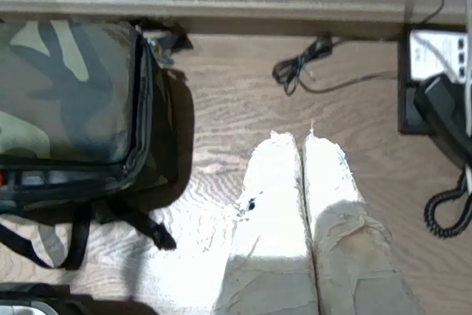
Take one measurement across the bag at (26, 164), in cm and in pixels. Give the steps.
Physical size ≈ 30.8 cm
Edges: (26, 21), (26, 257)
Size in the image = 257 − 21 = 236 px
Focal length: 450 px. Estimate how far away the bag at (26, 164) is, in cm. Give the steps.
Depth = focal length × physical size / size in the image = 450 × 30.8 / 236 = 58.7 cm
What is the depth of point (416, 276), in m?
0.672
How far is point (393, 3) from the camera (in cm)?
65.4
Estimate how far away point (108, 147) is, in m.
0.548
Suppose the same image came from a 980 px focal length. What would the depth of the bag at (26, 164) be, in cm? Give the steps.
Depth = focal length × physical size / size in the image = 980 × 30.8 / 236 = 127.9 cm
